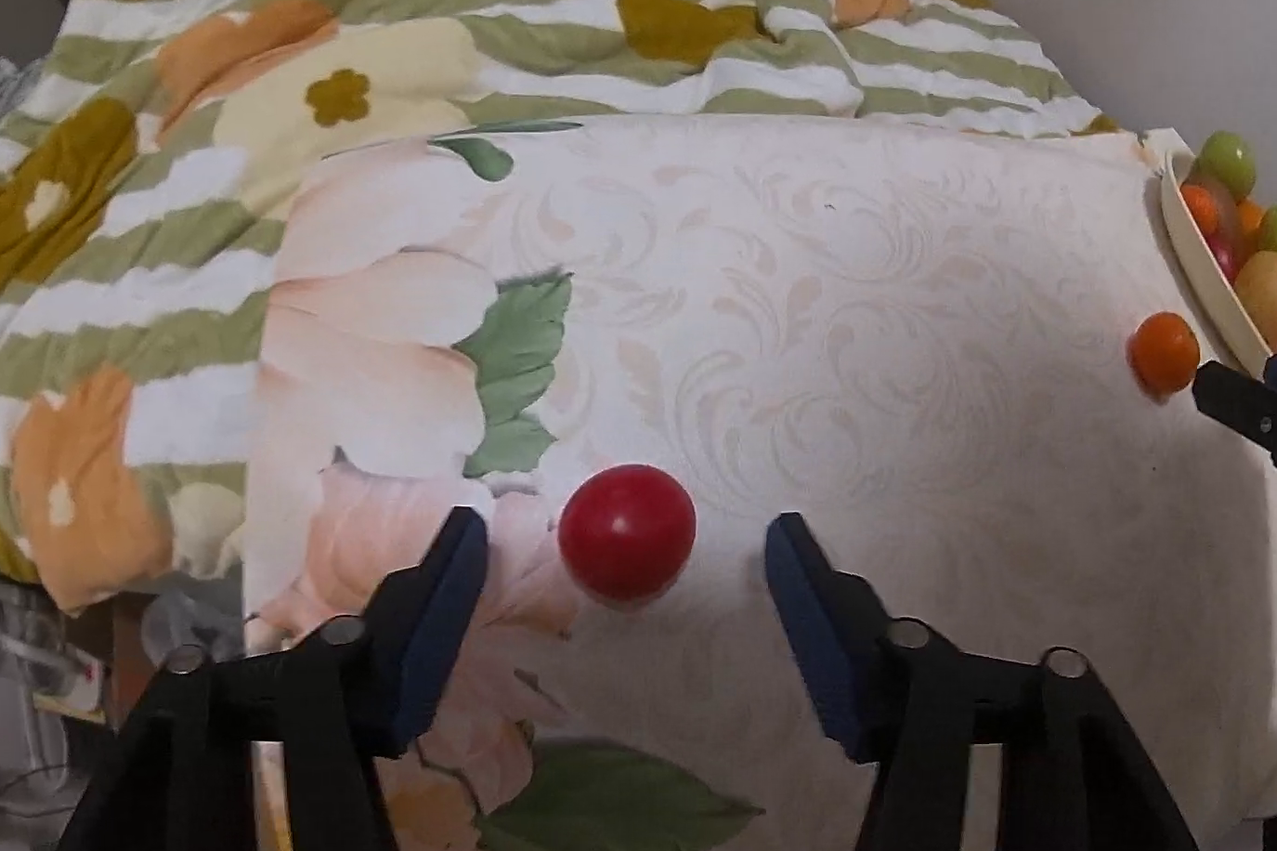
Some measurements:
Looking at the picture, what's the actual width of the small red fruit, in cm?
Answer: Approximately 3.3 cm.
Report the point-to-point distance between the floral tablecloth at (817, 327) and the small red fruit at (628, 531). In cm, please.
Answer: Approximately 9.8 cm.
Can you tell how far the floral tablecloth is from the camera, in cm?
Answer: Approximately 18.0 cm.
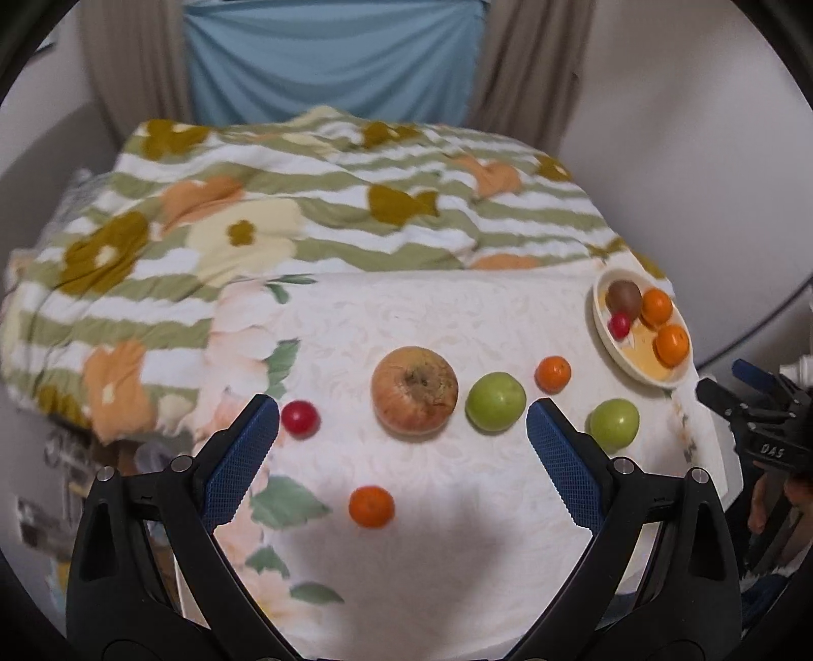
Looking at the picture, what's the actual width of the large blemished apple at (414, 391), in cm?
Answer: Approximately 6.9 cm.
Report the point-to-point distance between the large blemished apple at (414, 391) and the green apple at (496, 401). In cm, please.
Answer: Approximately 7.5 cm.
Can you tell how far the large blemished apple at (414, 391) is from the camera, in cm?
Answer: Approximately 22.6 cm.
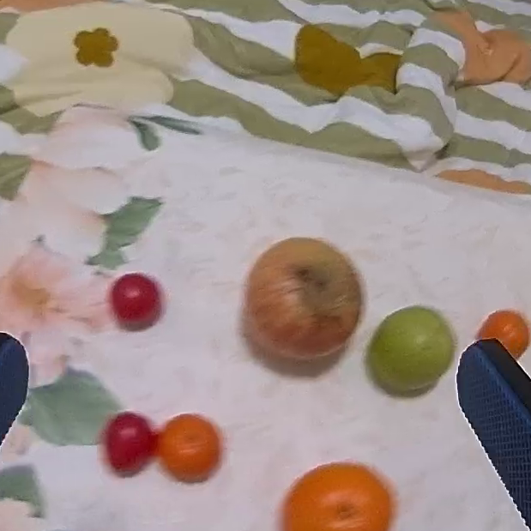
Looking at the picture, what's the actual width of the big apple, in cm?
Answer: Approximately 6.9 cm.
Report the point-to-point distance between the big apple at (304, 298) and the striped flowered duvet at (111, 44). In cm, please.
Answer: Approximately 57.8 cm.
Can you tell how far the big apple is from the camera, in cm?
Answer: Approximately 27.9 cm.
